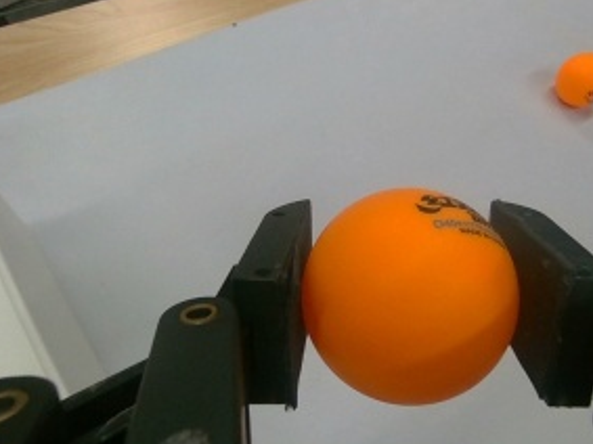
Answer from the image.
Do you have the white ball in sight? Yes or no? no
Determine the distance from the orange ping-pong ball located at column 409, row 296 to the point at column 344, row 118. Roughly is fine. That's roughly 269 mm.
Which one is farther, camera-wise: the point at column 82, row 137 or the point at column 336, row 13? It's the point at column 336, row 13.
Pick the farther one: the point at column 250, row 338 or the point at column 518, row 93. My answer is the point at column 518, row 93.
